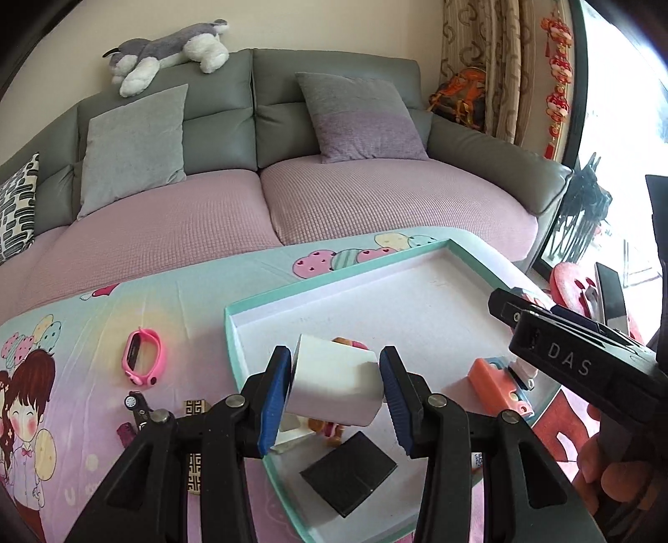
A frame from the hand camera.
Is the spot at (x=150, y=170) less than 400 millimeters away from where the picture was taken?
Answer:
no
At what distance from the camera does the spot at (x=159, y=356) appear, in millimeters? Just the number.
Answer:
198
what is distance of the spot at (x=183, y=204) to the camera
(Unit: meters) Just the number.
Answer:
0.484
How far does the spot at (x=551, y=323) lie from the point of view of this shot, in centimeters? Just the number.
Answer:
7.6
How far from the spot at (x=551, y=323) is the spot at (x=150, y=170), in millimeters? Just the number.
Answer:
856
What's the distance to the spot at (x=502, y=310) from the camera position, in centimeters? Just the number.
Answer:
13.3
